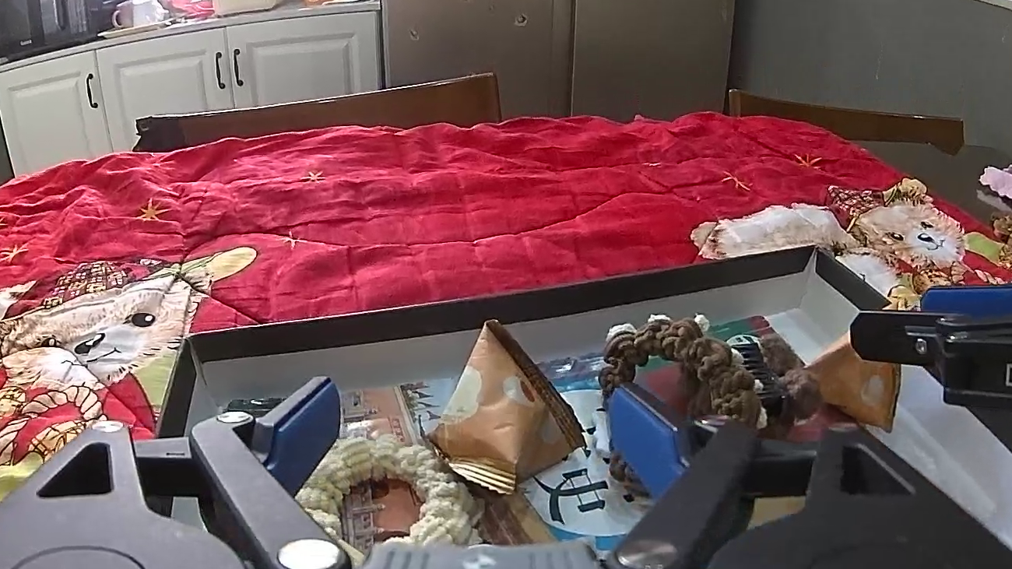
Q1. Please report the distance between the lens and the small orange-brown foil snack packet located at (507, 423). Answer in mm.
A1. 178

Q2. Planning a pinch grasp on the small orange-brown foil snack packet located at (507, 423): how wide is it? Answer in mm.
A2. 44

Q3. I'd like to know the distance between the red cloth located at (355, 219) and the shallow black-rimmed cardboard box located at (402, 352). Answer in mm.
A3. 172

